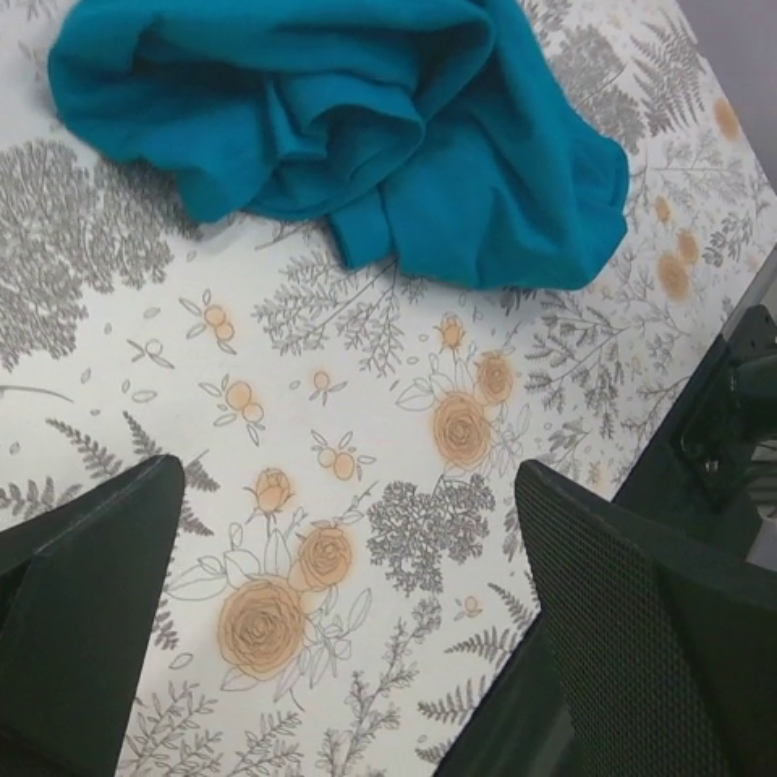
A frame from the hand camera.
the teal cloth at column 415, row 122 horizontal side vs hand:
Right
